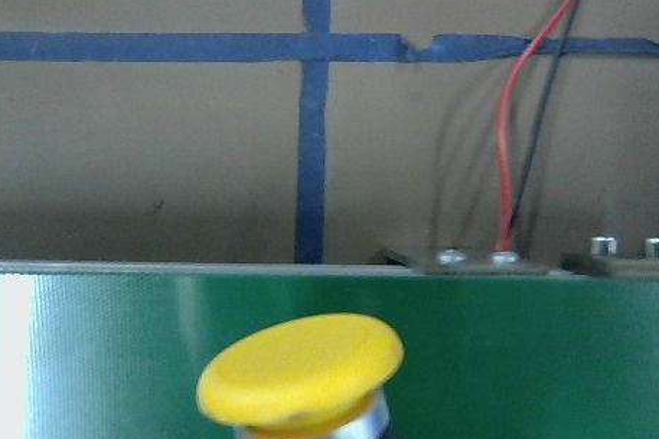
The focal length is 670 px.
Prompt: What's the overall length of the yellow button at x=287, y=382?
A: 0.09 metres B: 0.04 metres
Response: B

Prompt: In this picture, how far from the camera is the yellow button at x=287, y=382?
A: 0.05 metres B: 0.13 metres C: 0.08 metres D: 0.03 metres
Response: B

